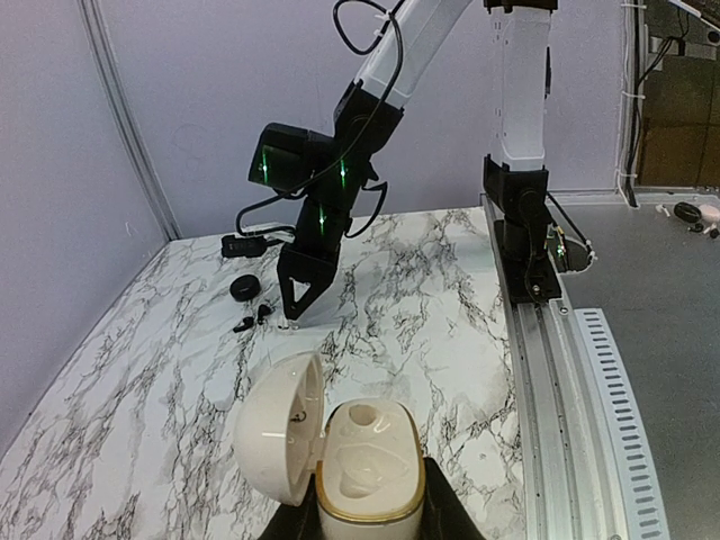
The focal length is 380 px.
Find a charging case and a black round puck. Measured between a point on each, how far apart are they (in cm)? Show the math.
Charging case: pixel (366, 464), depth ≈ 7.5 cm
Black round puck: pixel (245, 287), depth ≈ 56.0 cm
Difference across the image ≈ 18.7 cm
Depth difference = 56.0 - 7.5 = 48.5 cm
Distance = √(difference across the image² + depth difference²) = √(18.7² + 48.5²) = 52.0 cm
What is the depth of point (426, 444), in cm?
32.2
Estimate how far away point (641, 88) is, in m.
0.481
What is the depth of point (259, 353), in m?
0.462
